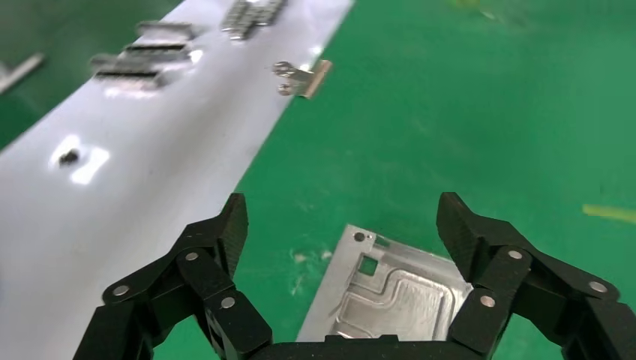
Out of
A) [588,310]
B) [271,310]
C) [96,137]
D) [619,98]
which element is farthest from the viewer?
[96,137]

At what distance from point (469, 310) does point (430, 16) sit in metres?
0.462

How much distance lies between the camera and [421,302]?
0.795 ft

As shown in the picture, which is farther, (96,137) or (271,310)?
(96,137)

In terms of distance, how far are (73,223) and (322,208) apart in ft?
0.852

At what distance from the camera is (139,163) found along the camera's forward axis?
368 millimetres

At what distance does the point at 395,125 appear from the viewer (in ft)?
1.123

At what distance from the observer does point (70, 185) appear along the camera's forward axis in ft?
1.189

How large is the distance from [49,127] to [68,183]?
0.381 feet

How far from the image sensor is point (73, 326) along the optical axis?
0.275 meters

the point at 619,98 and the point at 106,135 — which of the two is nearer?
the point at 619,98

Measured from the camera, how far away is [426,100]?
0.358m

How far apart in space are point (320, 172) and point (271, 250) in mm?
88

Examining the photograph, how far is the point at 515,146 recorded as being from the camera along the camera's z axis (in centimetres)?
31.1

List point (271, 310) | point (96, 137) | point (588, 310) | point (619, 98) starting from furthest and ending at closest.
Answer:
point (96, 137), point (619, 98), point (271, 310), point (588, 310)

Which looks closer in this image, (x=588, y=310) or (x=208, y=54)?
(x=588, y=310)

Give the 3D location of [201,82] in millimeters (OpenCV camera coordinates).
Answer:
(-157, -137, 436)

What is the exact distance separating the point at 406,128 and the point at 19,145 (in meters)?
0.477

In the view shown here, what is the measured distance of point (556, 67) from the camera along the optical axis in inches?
14.29

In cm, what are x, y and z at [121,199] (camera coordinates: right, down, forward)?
(-20.9, 1.6, 34.3)

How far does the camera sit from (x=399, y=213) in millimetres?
288

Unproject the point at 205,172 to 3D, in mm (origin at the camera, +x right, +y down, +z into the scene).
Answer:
(-121, -13, 350)

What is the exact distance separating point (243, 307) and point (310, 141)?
0.882 feet
